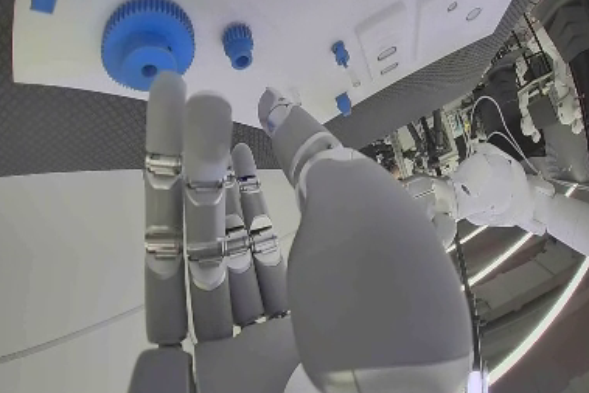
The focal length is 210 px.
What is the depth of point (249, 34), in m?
0.132
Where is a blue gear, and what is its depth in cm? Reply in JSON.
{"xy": [238, 38], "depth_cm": 12.6}
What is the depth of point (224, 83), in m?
0.179
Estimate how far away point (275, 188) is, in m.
1.212
